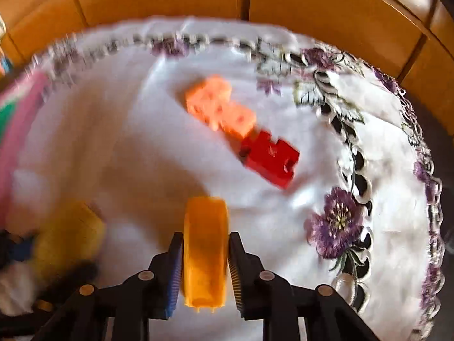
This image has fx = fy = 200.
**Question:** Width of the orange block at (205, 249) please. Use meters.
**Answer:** 0.024 meters

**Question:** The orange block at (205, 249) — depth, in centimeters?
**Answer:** 10.1 centimeters

